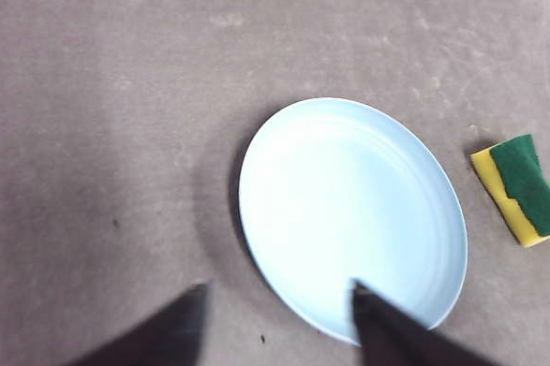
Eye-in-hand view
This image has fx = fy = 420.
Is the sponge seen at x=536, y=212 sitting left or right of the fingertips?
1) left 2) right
2) right

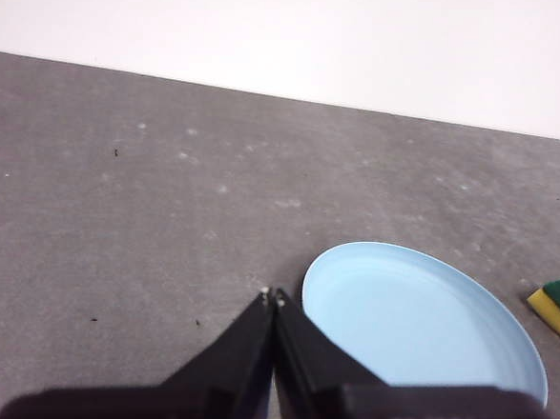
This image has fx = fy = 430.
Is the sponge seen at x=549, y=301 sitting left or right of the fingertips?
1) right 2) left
1) right

